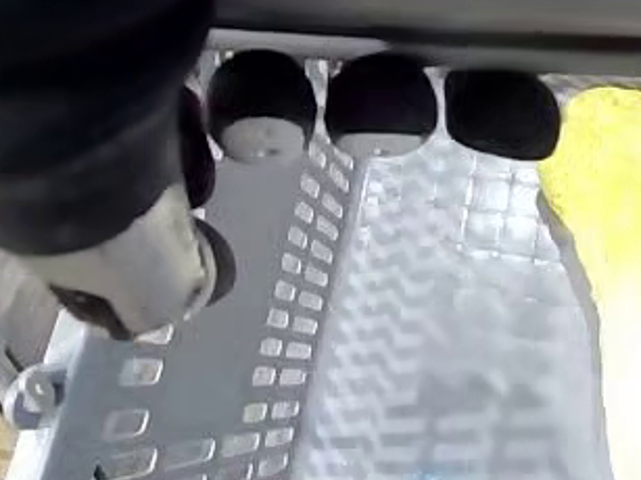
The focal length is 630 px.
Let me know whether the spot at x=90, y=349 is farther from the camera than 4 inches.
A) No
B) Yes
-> B)
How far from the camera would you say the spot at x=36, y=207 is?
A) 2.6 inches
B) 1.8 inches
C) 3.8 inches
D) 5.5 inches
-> A)
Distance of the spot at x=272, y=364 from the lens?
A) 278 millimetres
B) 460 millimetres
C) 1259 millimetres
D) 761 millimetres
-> A)
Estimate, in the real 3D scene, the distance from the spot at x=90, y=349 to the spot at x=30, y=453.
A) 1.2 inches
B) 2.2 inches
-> A)
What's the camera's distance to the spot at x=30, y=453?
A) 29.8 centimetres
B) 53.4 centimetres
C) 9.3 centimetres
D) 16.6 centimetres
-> D)
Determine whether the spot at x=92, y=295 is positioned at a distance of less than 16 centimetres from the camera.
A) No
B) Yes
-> B)
